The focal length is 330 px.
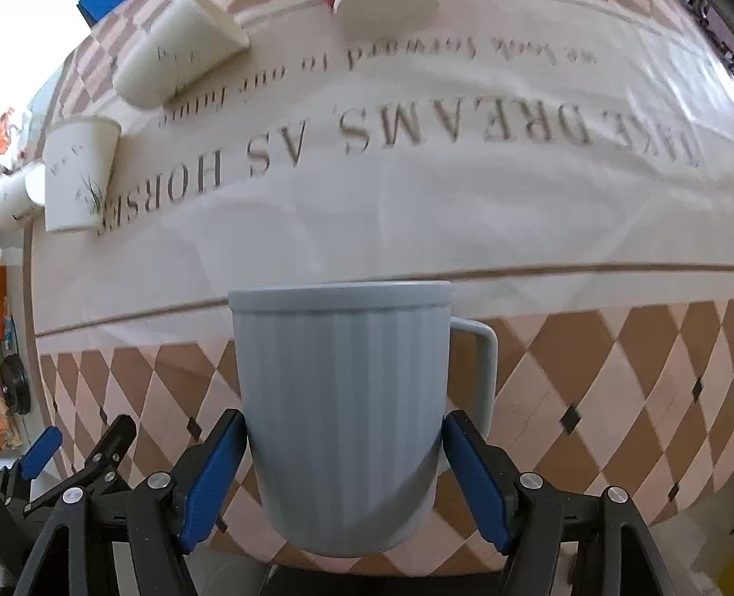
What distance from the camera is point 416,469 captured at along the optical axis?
3.71 inches

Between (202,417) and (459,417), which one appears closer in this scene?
(459,417)

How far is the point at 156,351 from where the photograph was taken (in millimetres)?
197

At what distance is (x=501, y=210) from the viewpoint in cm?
16.0

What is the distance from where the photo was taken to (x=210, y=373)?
7.45 inches

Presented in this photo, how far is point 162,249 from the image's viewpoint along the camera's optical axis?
0.195 metres

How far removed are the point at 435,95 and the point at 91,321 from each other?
319 millimetres

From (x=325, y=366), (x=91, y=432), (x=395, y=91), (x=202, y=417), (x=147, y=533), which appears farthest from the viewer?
(x=91, y=432)

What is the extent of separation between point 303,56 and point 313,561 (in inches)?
14.13

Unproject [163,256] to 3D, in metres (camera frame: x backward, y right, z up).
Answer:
(-0.195, -0.140, 0.032)

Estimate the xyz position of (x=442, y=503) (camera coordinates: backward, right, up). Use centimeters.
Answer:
(-16.5, 4.8, -12.3)

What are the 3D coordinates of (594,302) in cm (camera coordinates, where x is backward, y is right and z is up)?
(-15.1, 12.9, 0.1)

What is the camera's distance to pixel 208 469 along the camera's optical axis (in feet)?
0.235

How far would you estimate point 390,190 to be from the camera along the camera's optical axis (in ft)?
0.555

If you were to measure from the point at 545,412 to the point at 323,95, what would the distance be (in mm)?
229

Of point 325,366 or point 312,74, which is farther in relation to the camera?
point 312,74

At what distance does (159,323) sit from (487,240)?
0.710 ft

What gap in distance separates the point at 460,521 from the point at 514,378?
0.098 meters

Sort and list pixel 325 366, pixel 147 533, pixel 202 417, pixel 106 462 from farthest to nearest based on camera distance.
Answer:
pixel 202 417, pixel 106 462, pixel 325 366, pixel 147 533

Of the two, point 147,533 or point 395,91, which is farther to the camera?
point 395,91

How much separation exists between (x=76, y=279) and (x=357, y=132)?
0.917 feet

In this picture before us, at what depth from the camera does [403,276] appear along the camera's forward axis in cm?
16.9

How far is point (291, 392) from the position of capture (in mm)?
85
